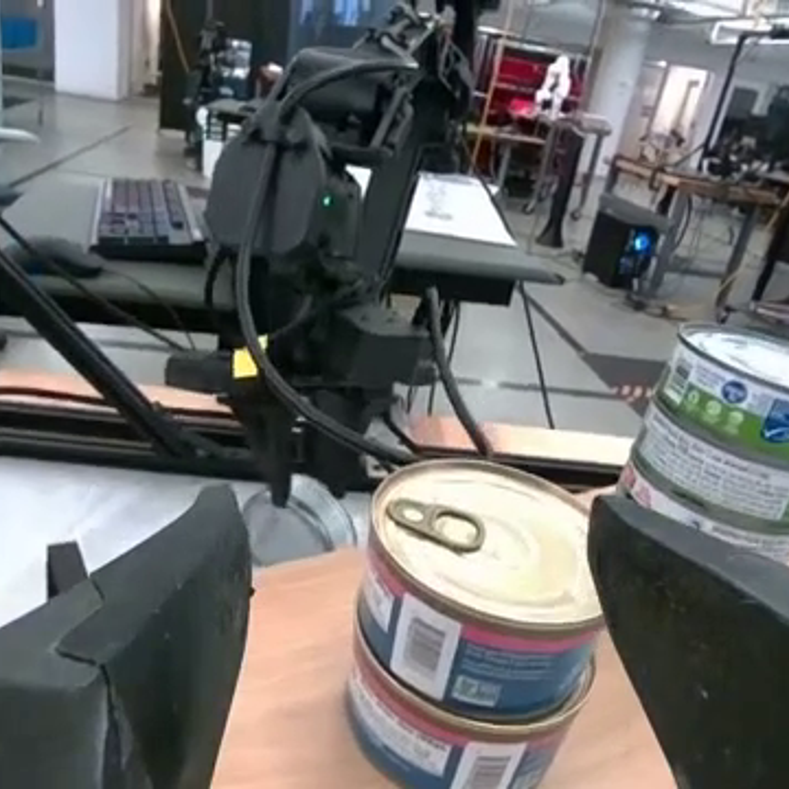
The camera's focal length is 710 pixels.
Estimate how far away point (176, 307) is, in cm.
96.5
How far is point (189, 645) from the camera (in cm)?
7.6
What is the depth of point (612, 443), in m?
0.83
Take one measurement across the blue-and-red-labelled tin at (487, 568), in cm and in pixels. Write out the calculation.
Real span ~ 8.8 cm
Edge pixels: (466, 716), (502, 468)
Apparent span = sqrt((502 - 466)**2 + (716 - 468)**2) = 251 px
